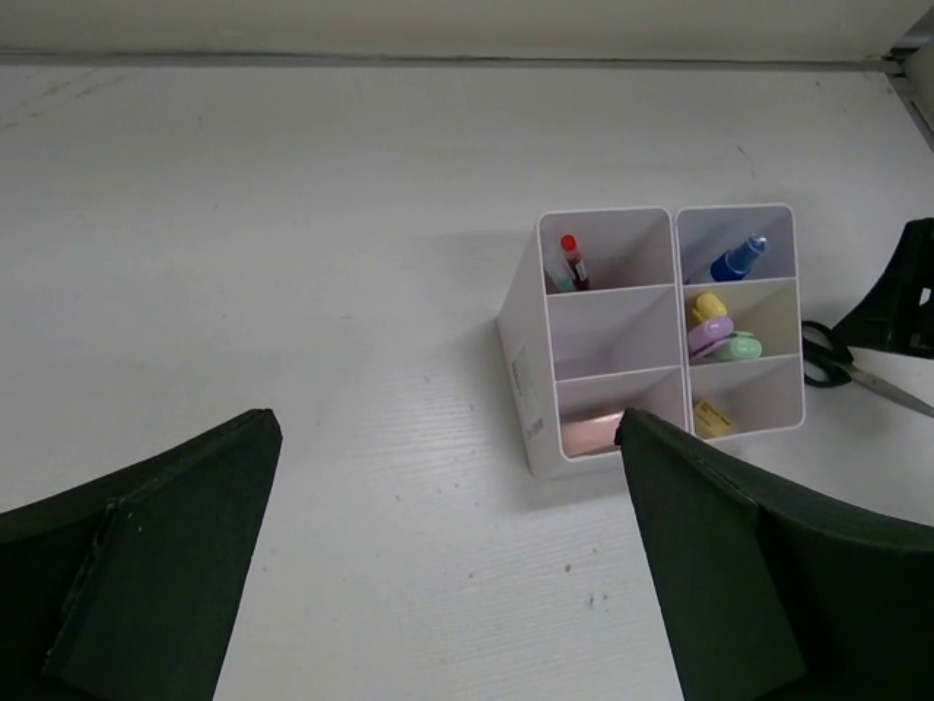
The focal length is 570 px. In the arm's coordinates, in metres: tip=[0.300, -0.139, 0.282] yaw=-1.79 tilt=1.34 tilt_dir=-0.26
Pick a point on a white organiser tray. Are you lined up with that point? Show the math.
White organiser tray: at (601, 351)
Going straight down, the gripper lands at: (394, 551)
Offset right in the picture ≈ 0.158 m
Offset up in the picture ≈ 0.155 m
Picture right, in the arm's axes = (cos(yaw), sin(yaw)) = (cos(-1.79), sin(-1.79)) = (-0.217, -0.976)
Picture up, in the arm's axes = (-sin(yaw), cos(yaw)) = (0.976, -0.217)
Move = offset right × picture right + offset up × picture up = 0.158 × (-0.217, -0.976) + 0.155 × (0.976, -0.217) = (0.117, -0.188) m
Target = tip + move = (0.300, -0.139) + (0.117, -0.188) = (0.417, -0.327) m
Length of the move = √(0.117² + (-0.188)²) = 0.221 m
Lined up (within 0.02 m)? 0.221 ≥ 0.02, so no
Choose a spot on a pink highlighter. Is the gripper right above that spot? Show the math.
Pink highlighter: at (711, 335)
Going straight down, the gripper lands at: (394, 551)
Offset right in the picture ≈ 0.190 m
Offset up in the picture ≈ 0.121 m
Picture right, in the arm's axes = (cos(yaw), sin(yaw)) = (cos(-1.79), sin(-1.79)) = (-0.217, -0.976)
Picture up, in the arm's axes = (-sin(yaw), cos(yaw)) = (0.976, -0.217)
Move = offset right × picture right + offset up × picture up = 0.190 × (-0.217, -0.976) + 0.121 × (0.976, -0.217) = (0.077, -0.212) m
Target = tip + move = (0.300, -0.139) + (0.077, -0.212) = (0.377, -0.351) m
Length of the move = √(0.077² + (-0.212)²) = 0.226 m
Lined up (within 0.02 m)? 0.226 ≥ 0.02, so no
